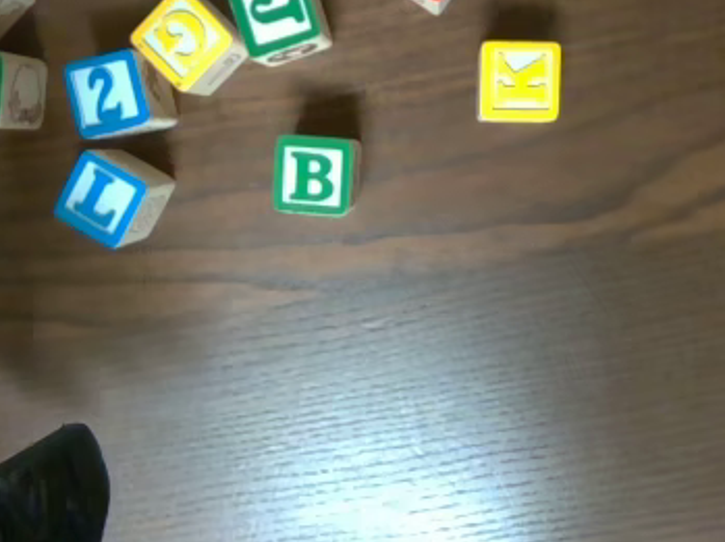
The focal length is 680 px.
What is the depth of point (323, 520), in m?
0.315
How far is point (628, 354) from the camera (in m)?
0.304
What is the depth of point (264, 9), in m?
0.260
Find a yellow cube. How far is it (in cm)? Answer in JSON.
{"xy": [522, 65], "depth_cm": 26.0}
